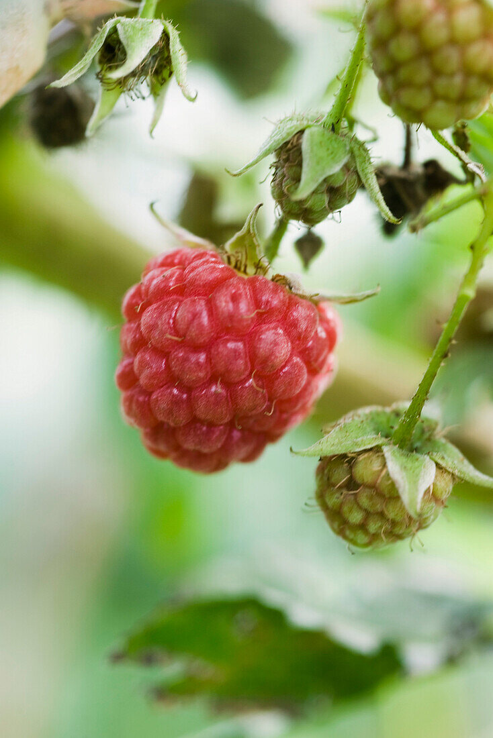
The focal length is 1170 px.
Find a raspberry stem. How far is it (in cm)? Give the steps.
Position in the image: (346, 83)
Opposite edges: (332, 129), (363, 13)
Apparent size = √((363 − 332)² + (129 − 13)²) = 120 px
Real size ≈ 1.0 cm
Depth = focal length × real size ÷ apparent size = 1170 × 1.0 ÷ 120 = 9.8 cm
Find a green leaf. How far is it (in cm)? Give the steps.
Position in the image: (252, 657)
Opposite edges: (129, 639), (397, 672)
Apparent size = √((397 − 129)² + (672 − 639)²) = 270 px
Real size ≈ 3.8 cm
Depth = focal length × real size ÷ apparent size = 1170 × 3.8 ÷ 270 = 16.5 cm
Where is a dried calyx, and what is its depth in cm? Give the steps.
Position in the image: (133, 64)
Opposite edges: (53, 86), (181, 43)
Apparent size = √((181 − 53)² + (86 − 43)²) = 135 px
Real size ≈ 1.2 cm
Depth = focal length × real size ÷ apparent size = 1170 × 1.2 ÷ 135 = 10.4 cm
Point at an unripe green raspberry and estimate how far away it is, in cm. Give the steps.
Position in the image: (373, 500)
Opposite edges: (316, 488), (439, 513)
Apparent size = √((439 − 316)² + (513 − 488)²) = 126 px
Real size ≈ 1.1 cm
Depth = focal length × real size ÷ apparent size = 1170 × 1.1 ÷ 126 = 10.2 cm
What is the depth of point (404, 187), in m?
0.120
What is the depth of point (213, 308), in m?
0.109
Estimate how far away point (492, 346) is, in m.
0.161
